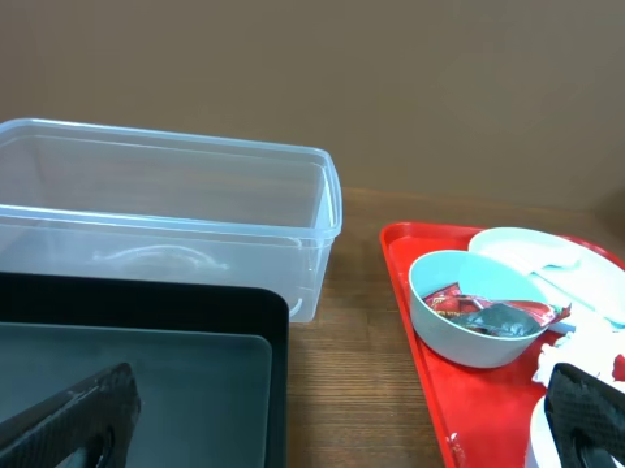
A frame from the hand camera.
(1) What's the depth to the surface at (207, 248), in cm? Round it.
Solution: 30
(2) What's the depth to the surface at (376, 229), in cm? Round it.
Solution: 52
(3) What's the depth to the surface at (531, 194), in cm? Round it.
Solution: 64
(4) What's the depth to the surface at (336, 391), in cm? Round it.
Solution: 30
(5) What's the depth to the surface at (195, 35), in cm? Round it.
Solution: 52
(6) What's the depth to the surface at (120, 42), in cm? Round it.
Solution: 52
